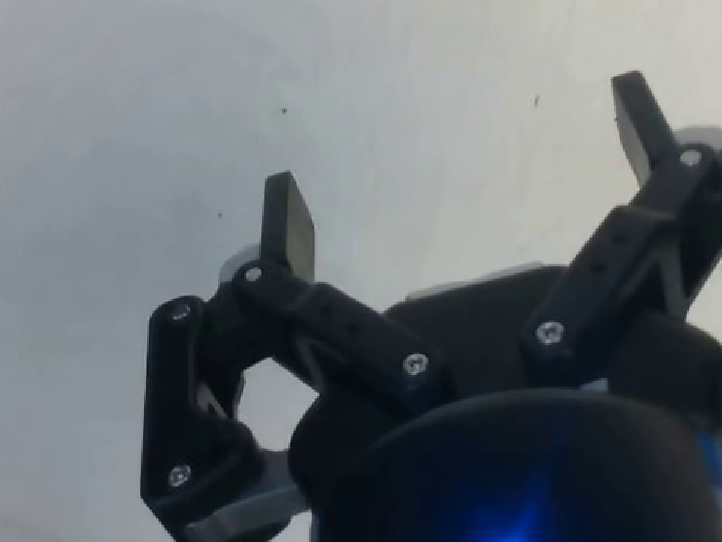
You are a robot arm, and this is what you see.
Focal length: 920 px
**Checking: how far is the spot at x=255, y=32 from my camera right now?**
Approximately 40.8 centimetres

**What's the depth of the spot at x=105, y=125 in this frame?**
Approximately 43.9 centimetres

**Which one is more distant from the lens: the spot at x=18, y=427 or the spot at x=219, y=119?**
The spot at x=18, y=427

